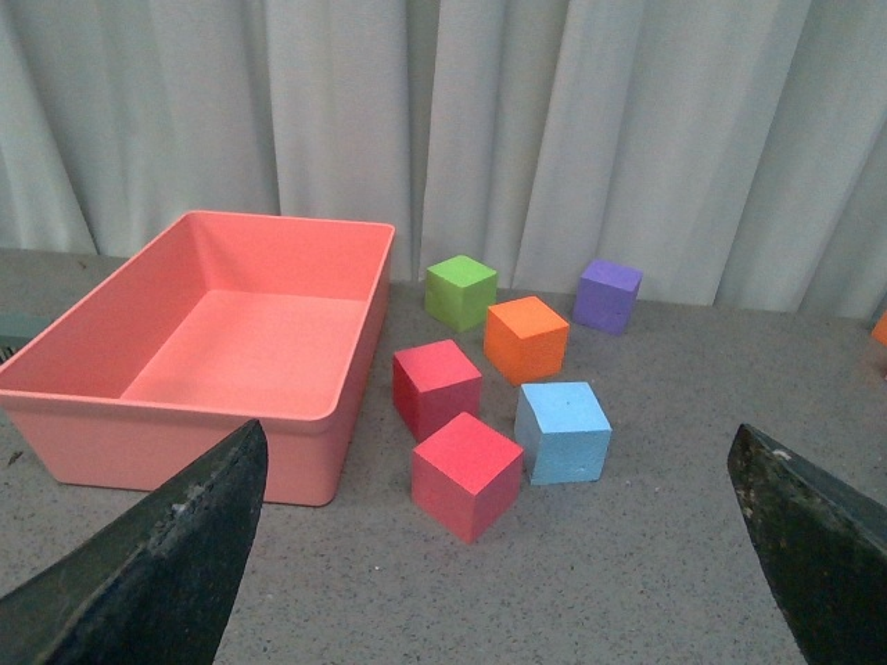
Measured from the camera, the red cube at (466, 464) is 39.5 cm away.
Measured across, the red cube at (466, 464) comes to 8.5 cm.
